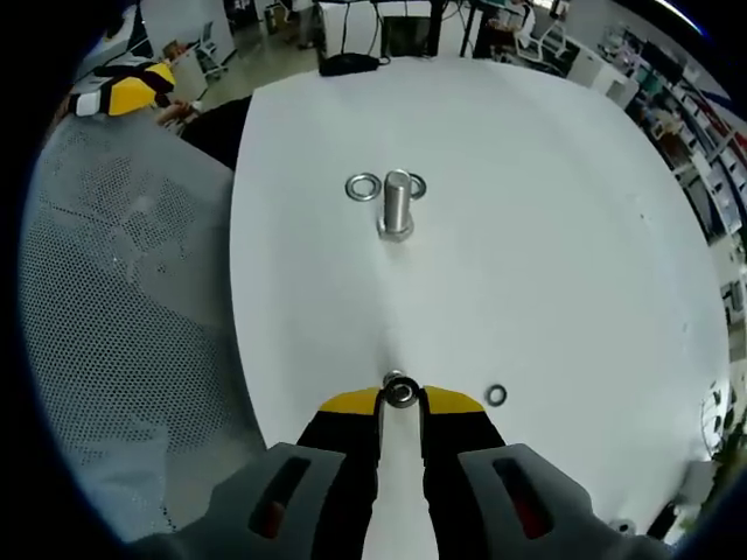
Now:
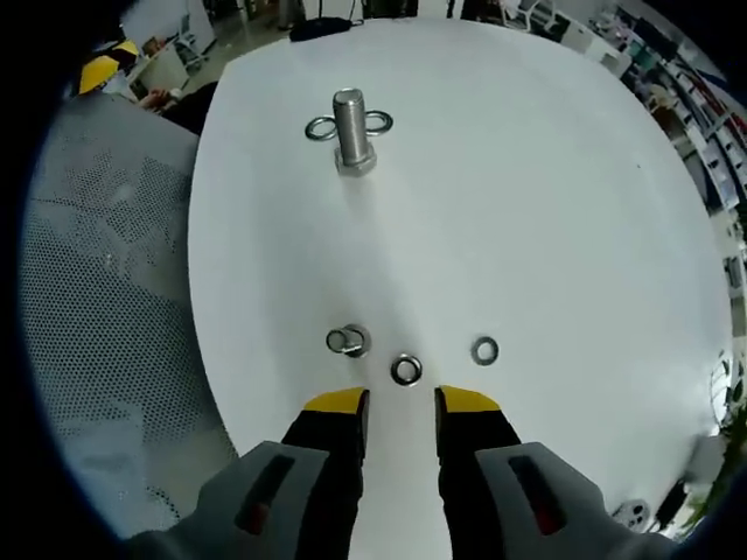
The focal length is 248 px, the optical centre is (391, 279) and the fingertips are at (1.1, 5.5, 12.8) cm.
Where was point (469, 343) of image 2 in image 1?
[483, 390]
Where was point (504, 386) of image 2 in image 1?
[509, 420]
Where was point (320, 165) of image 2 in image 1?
[361, 226]
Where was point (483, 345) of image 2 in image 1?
[495, 391]
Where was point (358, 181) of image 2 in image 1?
[398, 246]
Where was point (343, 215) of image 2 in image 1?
[385, 278]
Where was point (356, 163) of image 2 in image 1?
[397, 233]
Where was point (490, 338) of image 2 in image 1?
[500, 386]
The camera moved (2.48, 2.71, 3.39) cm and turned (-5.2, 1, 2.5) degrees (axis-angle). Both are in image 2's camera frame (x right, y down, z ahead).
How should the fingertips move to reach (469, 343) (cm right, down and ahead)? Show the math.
In image 1: (483, 390)
Lens distortion: too large to triangulate
Estimated depth ≈ 15.1 cm
Right of the camera ≈ 5.1 cm
Down from the camera ≈ 4.1 cm
From the fingertips = (right, down, depth) − fingertips = (5.1, 4.1, 15.1) − (1.1, 5.5, 12.8) = (4.0, -1.4, 2.3) cm
Would closing now pinch that exact spot? no
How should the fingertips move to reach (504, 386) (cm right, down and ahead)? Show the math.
In image 1: (509, 420)
Lens distortion: too large to triangulate
Estimated depth ≈ 14.4 cm
Right of the camera ≈ 7.7 cm
Down from the camera ≈ 7.3 cm
From the fingertips = (right, down, depth) − fingertips = (7.7, 7.3, 14.4) − (1.1, 5.5, 12.8) = (6.6, 1.8, 1.6) cm
Would closing now pinch that exact spot? no
